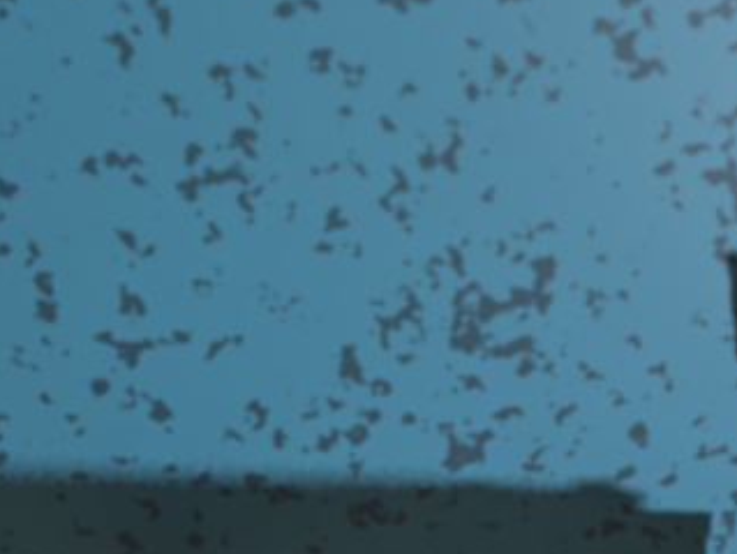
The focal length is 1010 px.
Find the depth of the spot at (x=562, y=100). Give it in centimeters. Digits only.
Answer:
10.3
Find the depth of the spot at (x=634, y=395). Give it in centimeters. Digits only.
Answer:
11.6
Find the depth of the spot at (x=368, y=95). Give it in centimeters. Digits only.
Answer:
10.4
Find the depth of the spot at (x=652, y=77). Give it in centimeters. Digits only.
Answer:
10.2
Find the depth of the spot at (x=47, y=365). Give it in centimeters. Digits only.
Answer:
11.9
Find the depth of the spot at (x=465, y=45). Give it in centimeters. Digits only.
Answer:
10.2
